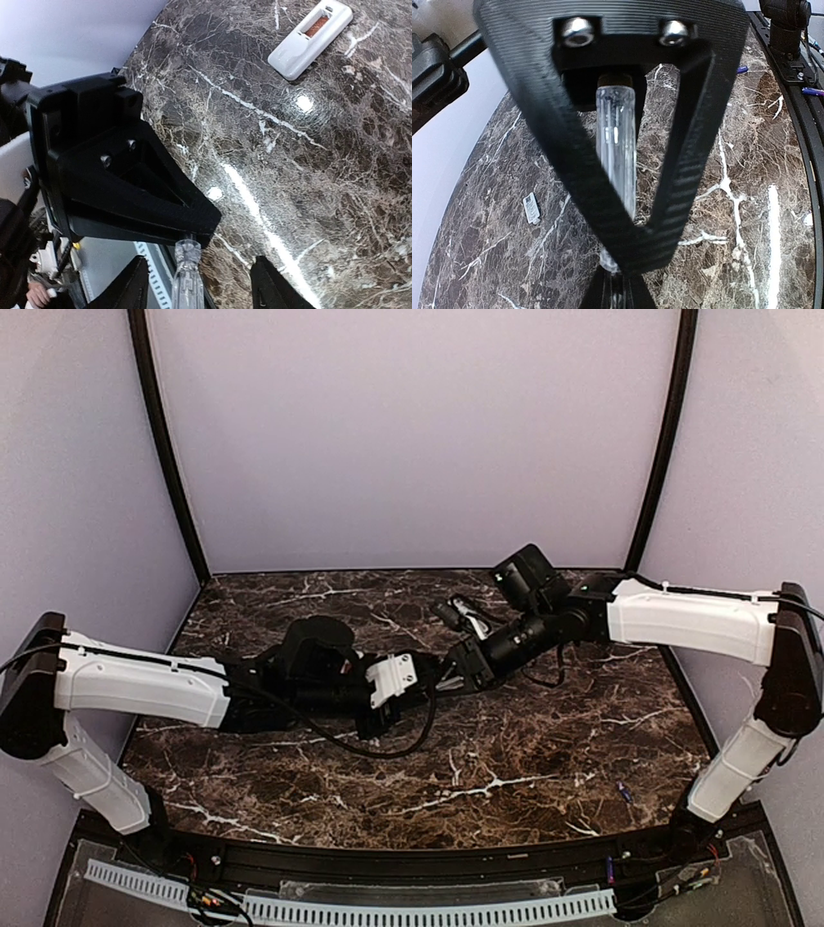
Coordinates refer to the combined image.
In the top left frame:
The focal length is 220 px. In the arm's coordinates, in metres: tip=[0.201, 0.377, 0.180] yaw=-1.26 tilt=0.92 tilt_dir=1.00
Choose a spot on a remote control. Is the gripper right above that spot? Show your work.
Remote control: at (310, 37)
Where the gripper would land: (200, 266)
Error right in the image ≈ 0.050 m
Error up in the image ≈ 0.216 m
Image right, in the arm's axes = (cos(yaw), sin(yaw)) = (cos(-1.26), sin(-1.26)) = (0.306, -0.952)
Image up, in the arm's axes = (-sin(yaw), cos(yaw)) = (0.952, 0.306)
Move = error right * image right + error up * image up = 0.050 * (0.306, -0.952) + 0.216 * (0.952, 0.306) = (0.221, 0.018) m
Goal = tip + move = (0.201, 0.377) + (0.221, 0.018) = (0.422, 0.395) m
Distance to move = sqrt(0.221^2 + 0.018^2) = 0.222 m
Lined up (within 0.02 m)? 0.222 >= 0.02, so no
